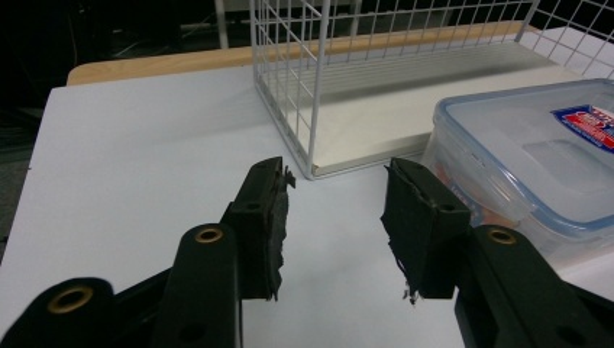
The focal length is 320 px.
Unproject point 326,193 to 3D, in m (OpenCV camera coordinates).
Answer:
(0.015, 0.015, 0.247)

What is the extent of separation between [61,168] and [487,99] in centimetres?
33.5

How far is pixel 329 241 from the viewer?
217mm

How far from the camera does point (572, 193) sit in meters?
0.168

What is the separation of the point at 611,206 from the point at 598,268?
3.18 inches

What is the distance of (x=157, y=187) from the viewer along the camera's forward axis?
24.1 centimetres

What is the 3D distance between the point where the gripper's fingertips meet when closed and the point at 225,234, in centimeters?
5.0

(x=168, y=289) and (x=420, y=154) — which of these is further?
(x=420, y=154)

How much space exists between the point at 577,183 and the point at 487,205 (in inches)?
1.81

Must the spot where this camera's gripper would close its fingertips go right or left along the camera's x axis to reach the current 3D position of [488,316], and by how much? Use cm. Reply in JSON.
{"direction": "right", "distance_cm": 2.8}

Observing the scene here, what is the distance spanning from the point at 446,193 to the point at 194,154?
23.2 cm

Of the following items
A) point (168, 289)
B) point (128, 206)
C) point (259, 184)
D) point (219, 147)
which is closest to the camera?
point (168, 289)

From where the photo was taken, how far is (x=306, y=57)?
394 mm

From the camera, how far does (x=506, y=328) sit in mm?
53

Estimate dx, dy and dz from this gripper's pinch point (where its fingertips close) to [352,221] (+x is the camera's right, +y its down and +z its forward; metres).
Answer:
(0.024, 0.027, 0.116)

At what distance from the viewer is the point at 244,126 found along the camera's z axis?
0.990 feet

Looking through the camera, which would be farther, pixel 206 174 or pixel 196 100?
pixel 196 100

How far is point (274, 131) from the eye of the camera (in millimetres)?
300

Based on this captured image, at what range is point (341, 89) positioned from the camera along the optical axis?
0.329 m

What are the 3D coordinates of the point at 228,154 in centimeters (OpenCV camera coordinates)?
(-6.9, -1.7, 27.3)

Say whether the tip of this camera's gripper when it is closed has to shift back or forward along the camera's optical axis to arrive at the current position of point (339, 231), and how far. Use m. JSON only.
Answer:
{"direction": "forward", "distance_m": 0.110}

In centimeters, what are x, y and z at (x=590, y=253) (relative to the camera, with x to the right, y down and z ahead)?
(18.0, 5.0, 19.9)

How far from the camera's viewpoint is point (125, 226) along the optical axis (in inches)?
8.47

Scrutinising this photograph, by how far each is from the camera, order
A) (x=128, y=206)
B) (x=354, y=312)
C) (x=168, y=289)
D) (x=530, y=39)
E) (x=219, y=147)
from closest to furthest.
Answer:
1. (x=168, y=289)
2. (x=354, y=312)
3. (x=128, y=206)
4. (x=219, y=147)
5. (x=530, y=39)

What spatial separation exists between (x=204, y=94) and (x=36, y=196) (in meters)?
0.172

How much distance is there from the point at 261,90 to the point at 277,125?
6.0cm

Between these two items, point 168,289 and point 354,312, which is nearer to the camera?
point 168,289
